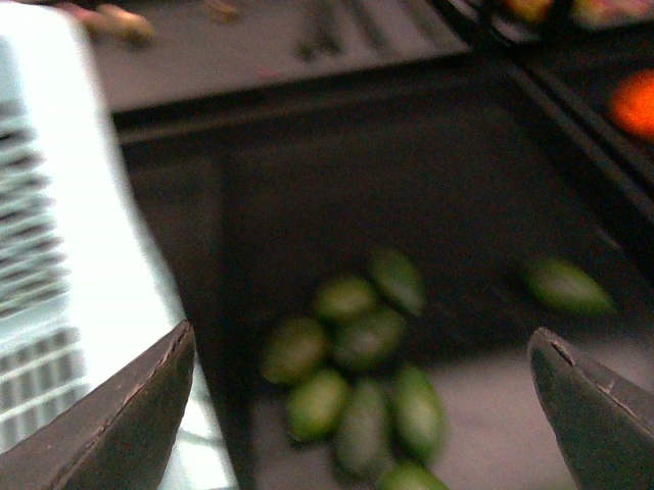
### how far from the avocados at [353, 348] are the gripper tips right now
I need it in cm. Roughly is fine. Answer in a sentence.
The Euclidean distance from the gripper fingertips to the avocados at [353, 348] is 39 cm.

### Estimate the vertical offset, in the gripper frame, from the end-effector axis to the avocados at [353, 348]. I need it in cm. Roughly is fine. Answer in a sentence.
The up/down offset of the avocados at [353, 348] from the tool axis, in the tool frame, is 27 cm down.

